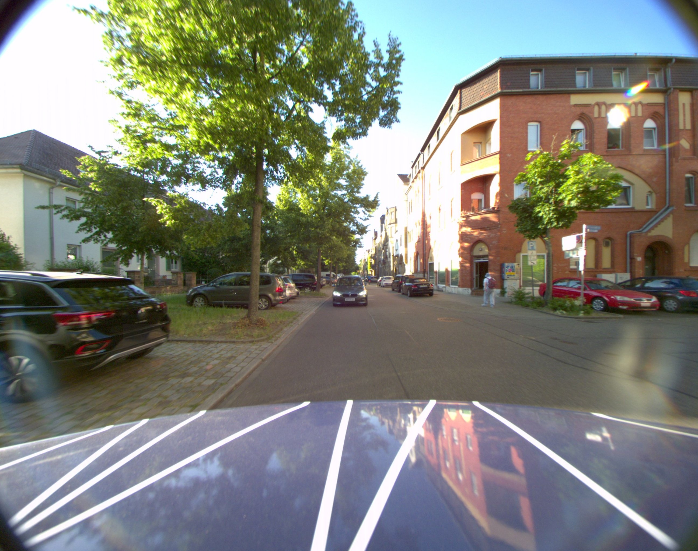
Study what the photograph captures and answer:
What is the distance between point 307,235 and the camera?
56.1 feet

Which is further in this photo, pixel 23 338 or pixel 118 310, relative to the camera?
pixel 118 310

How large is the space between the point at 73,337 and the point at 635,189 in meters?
25.9

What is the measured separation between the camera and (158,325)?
4.19 meters

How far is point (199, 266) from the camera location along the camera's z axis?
23133 mm

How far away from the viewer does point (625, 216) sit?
1562cm

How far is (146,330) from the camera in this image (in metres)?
3.85

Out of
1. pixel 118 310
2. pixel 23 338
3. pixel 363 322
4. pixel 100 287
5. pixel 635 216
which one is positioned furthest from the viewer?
pixel 635 216

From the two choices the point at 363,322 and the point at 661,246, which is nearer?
the point at 363,322

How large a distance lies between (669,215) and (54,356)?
1062 inches

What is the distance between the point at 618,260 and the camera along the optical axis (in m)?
15.7

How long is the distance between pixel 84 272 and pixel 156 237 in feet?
20.7

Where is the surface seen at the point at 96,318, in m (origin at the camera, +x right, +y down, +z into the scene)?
(-3.33, 0.53, 3.22)

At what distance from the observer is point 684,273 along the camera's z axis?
15308mm

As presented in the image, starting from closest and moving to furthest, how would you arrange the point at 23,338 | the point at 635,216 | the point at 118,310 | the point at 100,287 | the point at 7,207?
the point at 23,338 < the point at 118,310 < the point at 100,287 < the point at 7,207 < the point at 635,216

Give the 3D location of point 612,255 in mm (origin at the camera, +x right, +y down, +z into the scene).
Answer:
(16871, -1432, 15792)

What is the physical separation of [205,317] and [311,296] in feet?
32.8

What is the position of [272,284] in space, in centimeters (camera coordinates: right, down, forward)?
(-340, 27, 1073)

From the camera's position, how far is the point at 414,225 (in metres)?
30.2

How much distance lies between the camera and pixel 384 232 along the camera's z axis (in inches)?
2405

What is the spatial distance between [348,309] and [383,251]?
175ft

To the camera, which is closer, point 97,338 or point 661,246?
point 97,338

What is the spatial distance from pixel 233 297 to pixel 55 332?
7623 mm
